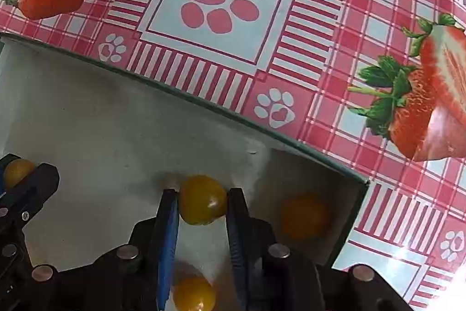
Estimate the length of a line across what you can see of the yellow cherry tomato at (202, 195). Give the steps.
Real span ≈ 2.1 cm
Edge pixels: (202, 175), (202, 224)
Span in pixels = 224 - 175 = 49 px
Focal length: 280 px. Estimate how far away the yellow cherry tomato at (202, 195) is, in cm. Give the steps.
Distance from the camera = focal length · real span / span in pixels = 280 · 2.1 / 49 = 12.0 cm
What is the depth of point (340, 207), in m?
0.096
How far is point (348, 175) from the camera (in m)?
0.088
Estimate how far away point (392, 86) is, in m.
0.114
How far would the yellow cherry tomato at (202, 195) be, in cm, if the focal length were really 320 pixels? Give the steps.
Distance from the camera = focal length · real span / span in pixels = 320 · 2.1 / 49 = 13.7 cm
